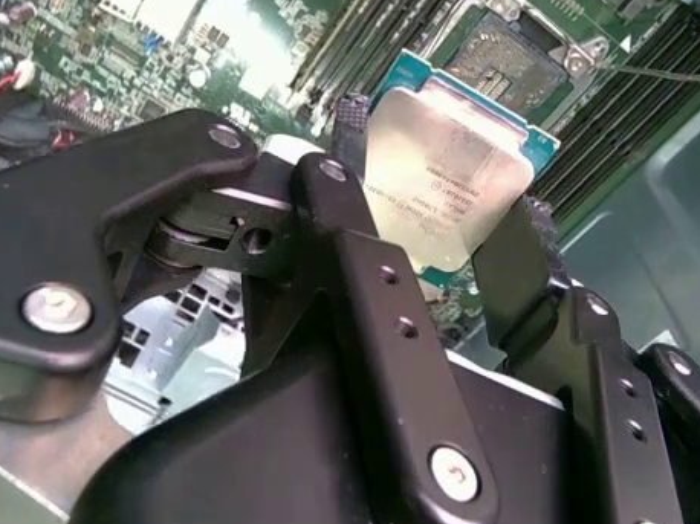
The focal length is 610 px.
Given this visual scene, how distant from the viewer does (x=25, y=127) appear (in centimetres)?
32.2

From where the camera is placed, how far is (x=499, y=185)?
145mm

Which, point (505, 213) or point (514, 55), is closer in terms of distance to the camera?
point (505, 213)

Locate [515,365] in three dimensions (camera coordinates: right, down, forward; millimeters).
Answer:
(34, 21, 124)

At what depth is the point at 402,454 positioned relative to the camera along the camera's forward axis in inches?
2.44

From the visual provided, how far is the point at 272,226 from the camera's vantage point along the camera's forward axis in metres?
0.106

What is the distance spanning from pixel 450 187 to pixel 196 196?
2.69 inches

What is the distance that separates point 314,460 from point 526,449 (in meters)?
0.032

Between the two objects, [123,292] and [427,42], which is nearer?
[123,292]

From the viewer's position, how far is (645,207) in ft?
0.960

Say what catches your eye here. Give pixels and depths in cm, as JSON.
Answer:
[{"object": "cpu", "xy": [448, 176], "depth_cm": 14.4}]

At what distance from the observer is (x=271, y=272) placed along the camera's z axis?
11.0cm

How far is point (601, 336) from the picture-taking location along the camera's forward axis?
0.109 m

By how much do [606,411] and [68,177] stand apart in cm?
8.0

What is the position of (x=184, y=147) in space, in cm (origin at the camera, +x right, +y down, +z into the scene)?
(-2.6, -1.8, 9.7)

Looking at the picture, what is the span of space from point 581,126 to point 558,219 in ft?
0.180

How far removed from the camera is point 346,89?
0.296 m

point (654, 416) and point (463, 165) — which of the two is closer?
point (654, 416)
